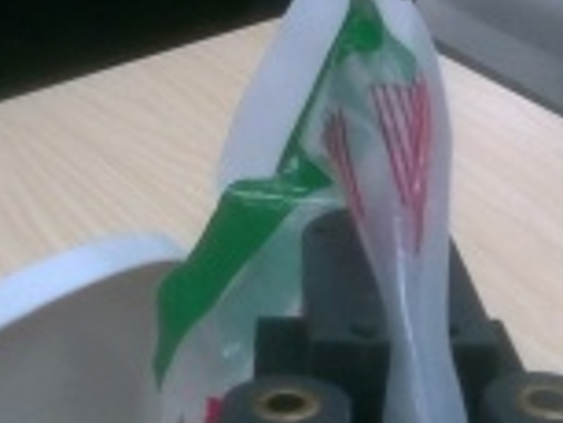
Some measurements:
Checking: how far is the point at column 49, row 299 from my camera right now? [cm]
14.1 cm
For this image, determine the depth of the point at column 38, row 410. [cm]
15.5 cm
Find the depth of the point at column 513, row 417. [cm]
6.9 cm
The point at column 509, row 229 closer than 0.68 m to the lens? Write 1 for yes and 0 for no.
1
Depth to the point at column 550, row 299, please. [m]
0.407 m
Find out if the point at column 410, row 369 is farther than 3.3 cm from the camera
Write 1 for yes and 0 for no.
1
